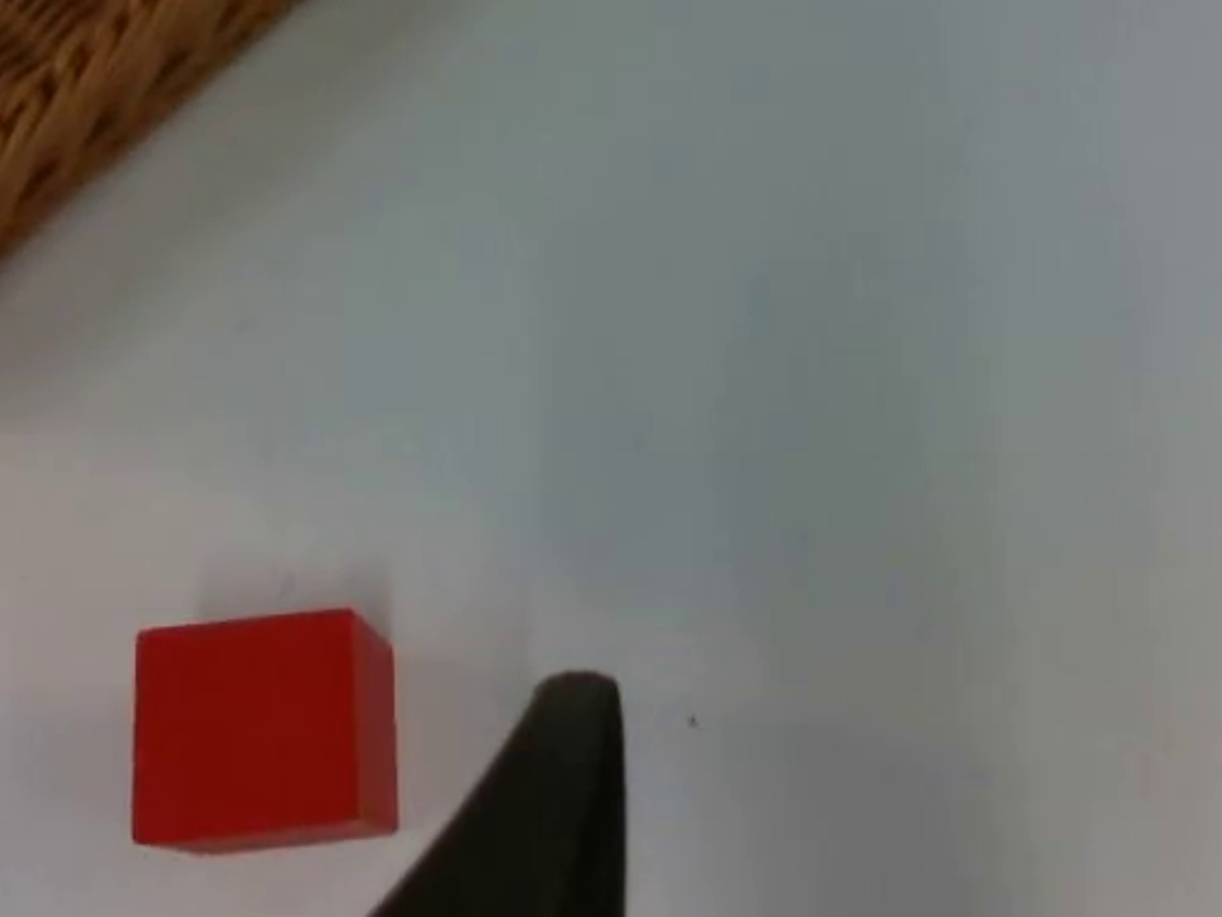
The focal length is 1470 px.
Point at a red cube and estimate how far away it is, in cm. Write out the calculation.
Position in the image: (264, 717)
Edge pixels: (135, 735), (392, 726)
Size in the image = sqrt((392 - 135)^2 + (735 - 726)^2) = 257 px
True size: about 5.9 cm
Depth = focal length * true size / size in the image = 1470 * 5.9 / 257 = 33.7 cm
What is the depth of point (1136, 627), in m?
0.386
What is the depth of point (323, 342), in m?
0.419
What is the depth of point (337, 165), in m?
0.441
